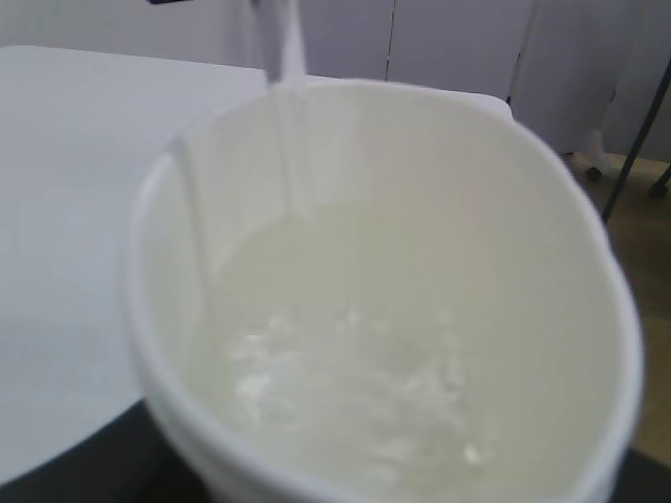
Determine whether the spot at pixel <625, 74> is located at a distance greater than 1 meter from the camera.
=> yes
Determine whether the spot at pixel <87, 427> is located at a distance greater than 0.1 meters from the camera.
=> yes
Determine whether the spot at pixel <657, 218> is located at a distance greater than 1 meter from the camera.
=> yes
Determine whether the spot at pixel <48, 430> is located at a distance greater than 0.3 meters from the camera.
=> no
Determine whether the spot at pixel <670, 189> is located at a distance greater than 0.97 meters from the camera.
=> yes
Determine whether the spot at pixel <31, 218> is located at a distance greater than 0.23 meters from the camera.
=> yes
